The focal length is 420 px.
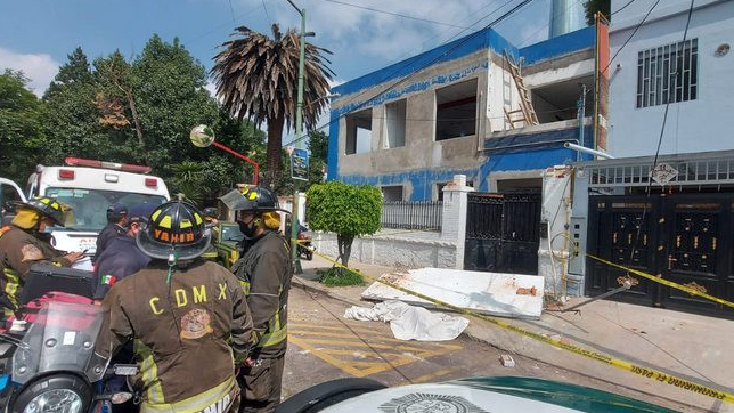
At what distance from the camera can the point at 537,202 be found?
9.62 meters

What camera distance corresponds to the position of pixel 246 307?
7.67 feet

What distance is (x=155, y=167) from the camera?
21464mm

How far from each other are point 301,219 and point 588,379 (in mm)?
11080

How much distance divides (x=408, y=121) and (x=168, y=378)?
1549 centimetres

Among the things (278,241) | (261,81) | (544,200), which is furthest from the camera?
(261,81)

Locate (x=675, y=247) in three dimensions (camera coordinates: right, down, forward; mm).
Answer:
(5724, 755, 7824)

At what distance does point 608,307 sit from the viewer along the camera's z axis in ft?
26.2

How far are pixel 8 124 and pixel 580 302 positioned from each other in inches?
1003

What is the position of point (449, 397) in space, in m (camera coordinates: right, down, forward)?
(0.36, 0.83, 1.81)

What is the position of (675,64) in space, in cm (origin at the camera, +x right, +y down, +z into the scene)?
(699, -321, 972)

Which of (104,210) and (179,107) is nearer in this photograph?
(104,210)

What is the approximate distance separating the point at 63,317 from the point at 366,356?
4.01 meters

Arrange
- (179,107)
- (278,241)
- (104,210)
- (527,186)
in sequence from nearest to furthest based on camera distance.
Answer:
(278,241) < (104,210) < (527,186) < (179,107)

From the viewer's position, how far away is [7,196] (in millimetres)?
8447

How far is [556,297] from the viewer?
27.6 ft

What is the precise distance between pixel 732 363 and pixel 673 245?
304cm

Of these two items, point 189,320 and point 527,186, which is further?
point 527,186

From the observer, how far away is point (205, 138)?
1376 centimetres

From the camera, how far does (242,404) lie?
3.11m

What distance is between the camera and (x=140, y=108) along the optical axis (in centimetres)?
2109

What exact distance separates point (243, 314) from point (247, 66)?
1731 cm

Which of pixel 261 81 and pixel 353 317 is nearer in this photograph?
pixel 353 317
